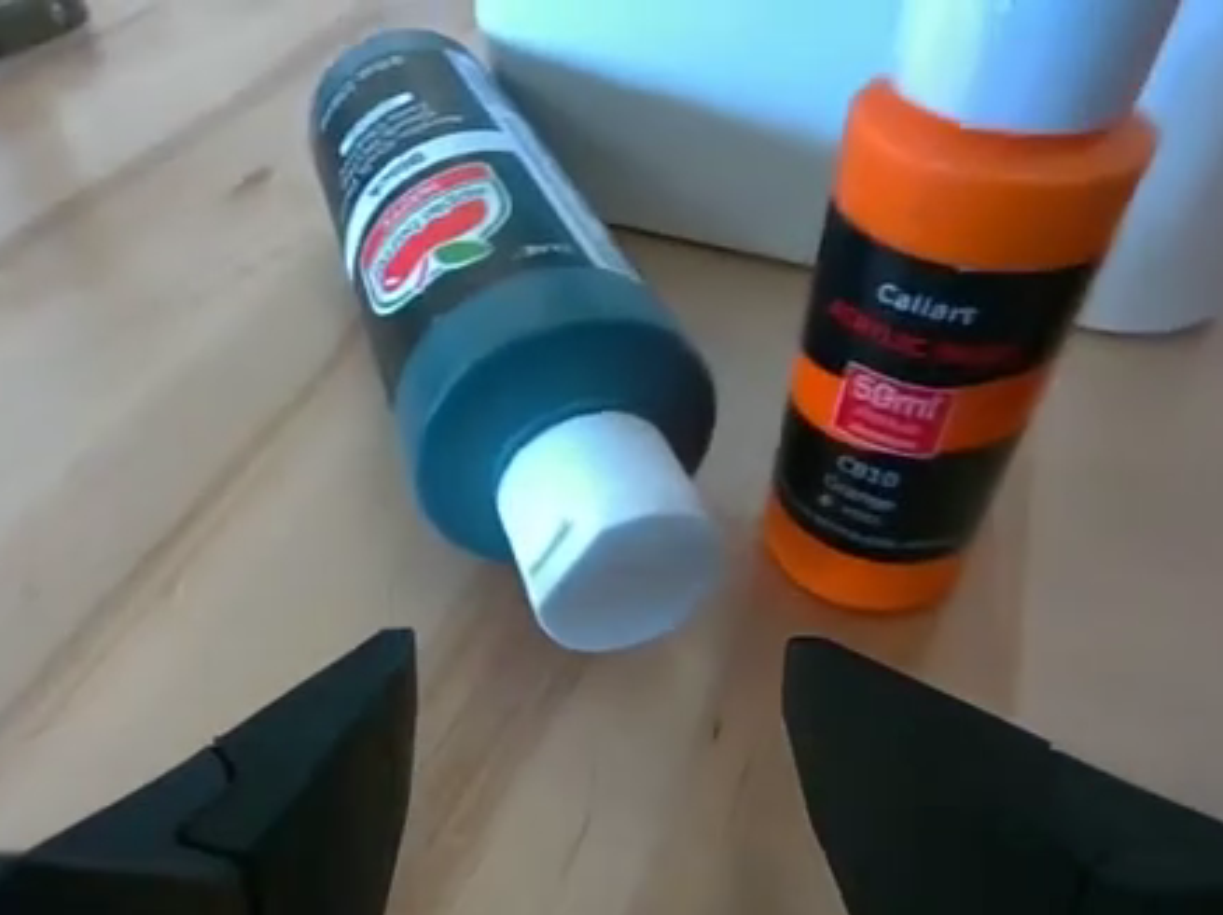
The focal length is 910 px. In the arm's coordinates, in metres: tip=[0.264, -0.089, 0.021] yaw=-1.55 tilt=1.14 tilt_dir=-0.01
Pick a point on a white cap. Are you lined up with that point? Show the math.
White cap: pixel (603, 513)
Going straight down, the gripper lands at: (581, 780)
Offset right in the picture ≈ -0.001 m
Offset up in the picture ≈ 0.015 m
Picture right, in the arm's axes = (cos(yaw), sin(yaw)) = (cos(-1.55), sin(-1.55)) = (0.021, -1.000)
Picture up, in the arm's axes = (-sin(yaw), cos(yaw)) = (1.000, 0.021)
Move = offset right × picture right + offset up × picture up = -0.001 × (0.021, -1.000) + 0.015 × (1.000, 0.021) = (0.015, 0.001) m
Goal = tip + move = (0.264, -0.089) + (0.015, 0.001) = (0.279, -0.088) m
Length of the move = √(0.015² + 0.001²) = 0.015 m
Lined up (within 0.02 m)? 0.015 < 0.02, so yes
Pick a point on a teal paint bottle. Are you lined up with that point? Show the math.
Teal paint bottle: pixel (547, 379)
Going straight down, the gripper lands at: (581, 780)
Offset right in the picture ≈ -0.007 m
Offset up in the picture ≈ 0.036 m
Picture right, in the arm's axes = (cos(yaw), sin(yaw)) = (cos(-1.55), sin(-1.55)) = (0.021, -1.000)
Picture up, in the arm's axes = (-sin(yaw), cos(yaw)) = (1.000, 0.021)
Move = offset right × picture right + offset up × picture up = -0.007 × (0.021, -1.000) + 0.036 × (1.000, 0.021) = (0.036, 0.008) m
Goal = tip + move = (0.264, -0.089) + (0.036, 0.008) = (0.300, -0.081) m
Length of the move = √(0.036² + 0.008²) = 0.037 m
Lined up (within 0.02 m)? 0.037 ≥ 0.02, so no
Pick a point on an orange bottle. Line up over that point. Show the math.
Orange bottle: pixel (994, 158)
Going straight down, the gripper lands at: (581, 780)
Offset right in the picture ≈ 0.039 m
Offset up in the picture ≈ 0.031 m
Picture right, in the arm's axes = (cos(yaw), sin(yaw)) = (cos(-1.55), sin(-1.55)) = (0.021, -1.000)
Picture up, in the arm's axes = (-sin(yaw), cos(yaw)) = (1.000, 0.021)
Move = offset right × picture right + offset up × picture up = 0.039 × (0.021, -1.000) + 0.031 × (1.000, 0.021) = (0.032, -0.038) m
Goal = tip + move = (0.264, -0.089) + (0.032, -0.038) = (0.296, -0.127) m
Length of the move = √(0.032² + (-0.038)²) = 0.050 m
Already lined up (within 0.02 m)? 0.050 ≥ 0.02, so no
